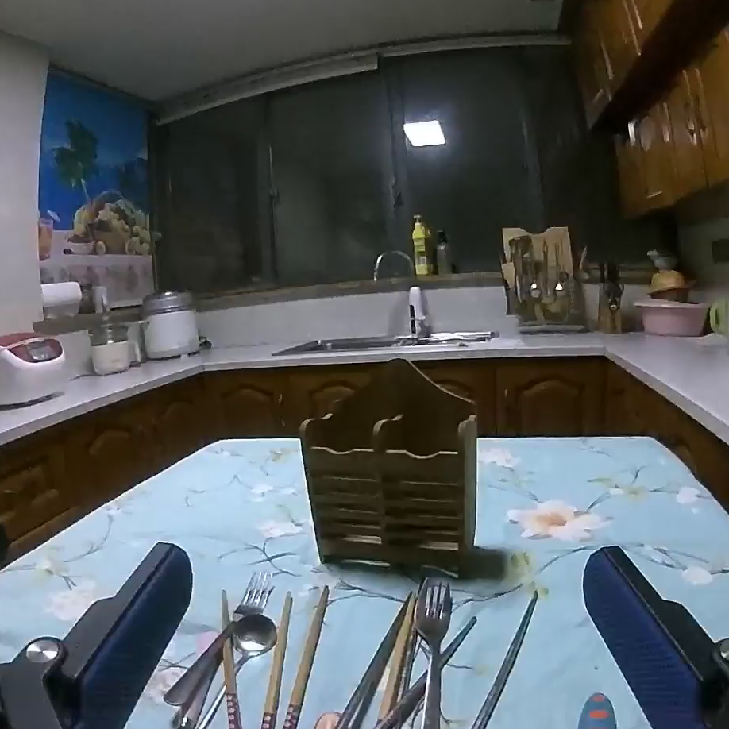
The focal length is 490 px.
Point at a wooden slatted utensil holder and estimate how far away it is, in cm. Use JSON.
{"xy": [389, 464], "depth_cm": 41.3}
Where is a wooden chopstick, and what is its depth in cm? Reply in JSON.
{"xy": [283, 628], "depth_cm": 35.3}
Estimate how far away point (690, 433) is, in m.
0.757
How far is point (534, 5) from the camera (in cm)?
152.0
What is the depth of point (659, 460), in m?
0.611
